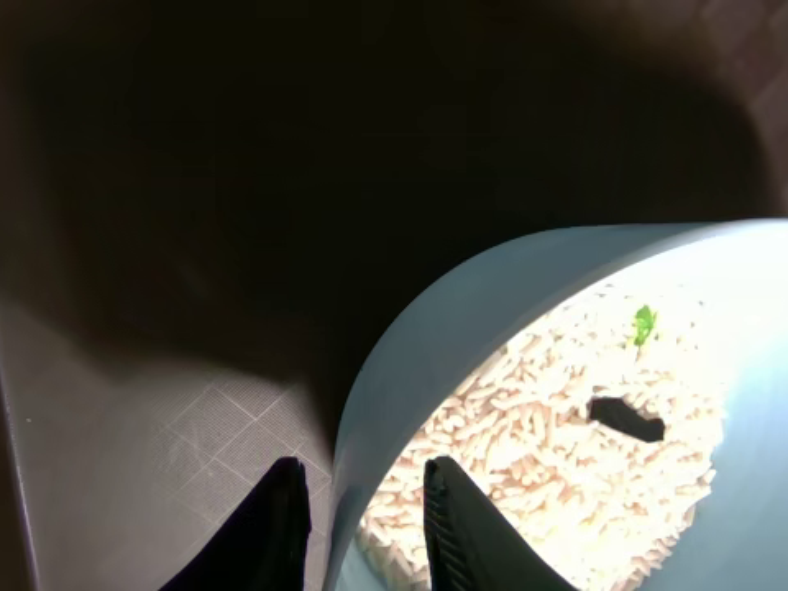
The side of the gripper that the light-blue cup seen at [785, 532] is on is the right.
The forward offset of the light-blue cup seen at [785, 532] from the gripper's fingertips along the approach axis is 1.2 cm.
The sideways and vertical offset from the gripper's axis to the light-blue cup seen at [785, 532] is 9.4 cm to the right and 2.7 cm down.
